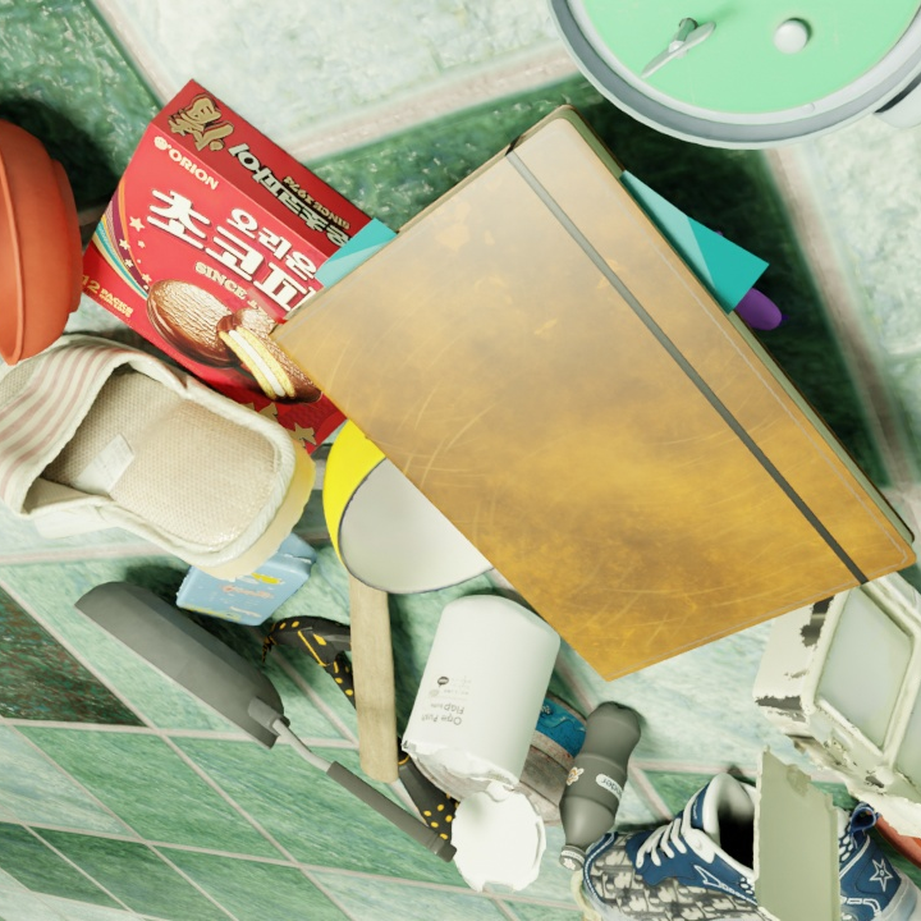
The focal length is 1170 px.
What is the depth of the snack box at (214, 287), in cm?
57.6
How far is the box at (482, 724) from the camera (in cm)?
71.7
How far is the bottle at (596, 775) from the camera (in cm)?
74.8
